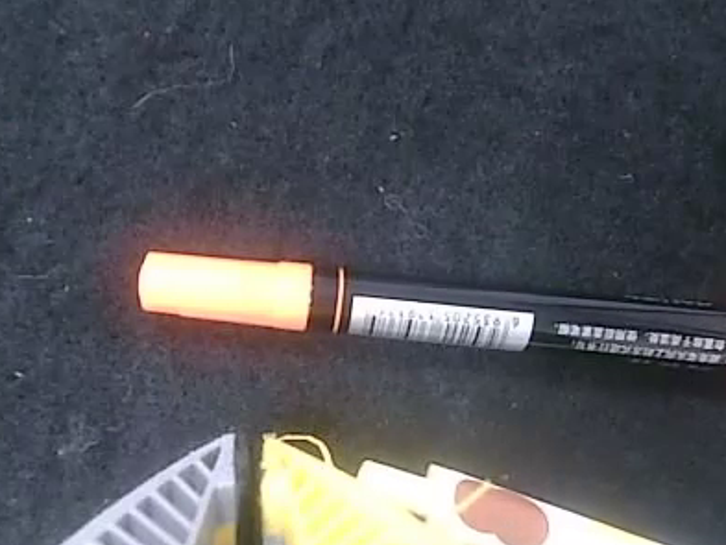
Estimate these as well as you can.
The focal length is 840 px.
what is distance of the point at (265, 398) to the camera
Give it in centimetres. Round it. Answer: Maybe 15 centimetres.
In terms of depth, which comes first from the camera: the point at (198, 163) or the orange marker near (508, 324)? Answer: The orange marker near (508, 324) is closer.
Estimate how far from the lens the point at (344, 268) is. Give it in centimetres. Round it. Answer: Approximately 16 centimetres.
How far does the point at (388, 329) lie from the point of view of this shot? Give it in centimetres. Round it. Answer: Around 14 centimetres.
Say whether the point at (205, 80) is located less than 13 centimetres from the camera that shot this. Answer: No.
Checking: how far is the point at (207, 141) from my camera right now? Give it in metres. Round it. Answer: 0.17 metres.
